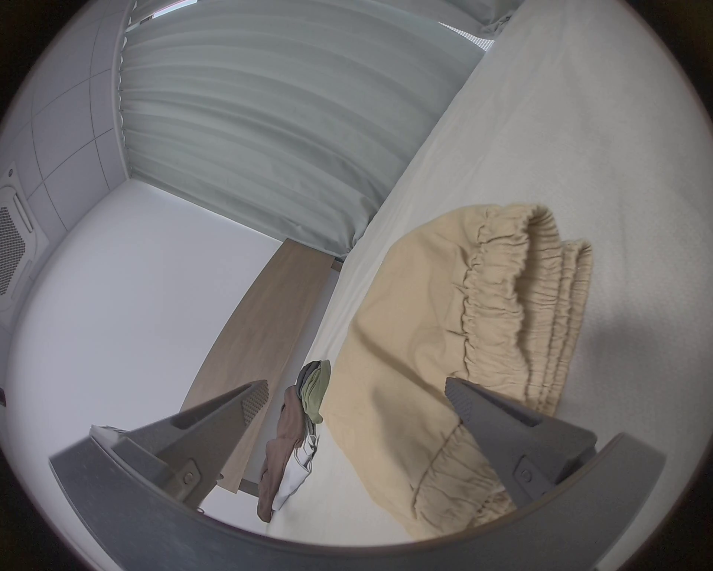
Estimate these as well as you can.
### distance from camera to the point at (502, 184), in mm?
142

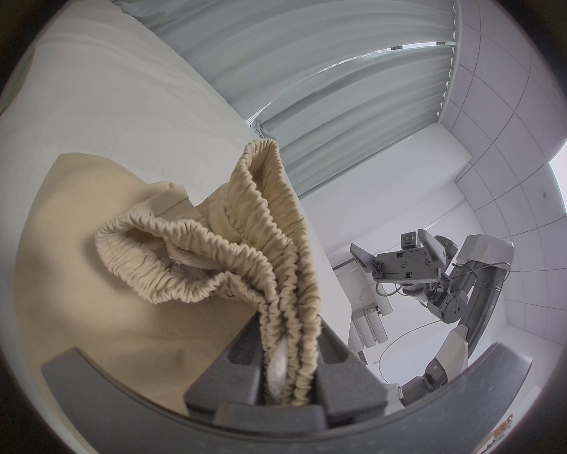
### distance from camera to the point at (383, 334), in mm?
1672

